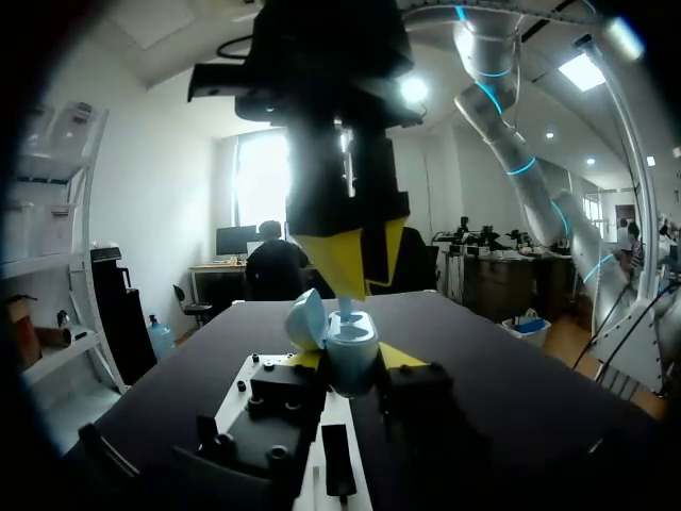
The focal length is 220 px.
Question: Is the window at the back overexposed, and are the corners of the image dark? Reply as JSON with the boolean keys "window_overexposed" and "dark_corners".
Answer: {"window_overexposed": true, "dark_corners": true}

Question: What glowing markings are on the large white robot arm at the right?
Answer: Glowing blue bands

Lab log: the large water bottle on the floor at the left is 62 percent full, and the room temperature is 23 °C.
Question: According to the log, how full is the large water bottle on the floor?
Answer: 62 percent full

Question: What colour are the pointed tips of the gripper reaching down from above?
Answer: The pointed gripper tips are yellow.

Question: Depth order question: does the spot at (x=346, y=309) come after the surface at (x=279, y=343) going away from the camera? Yes or no?
Answer: No

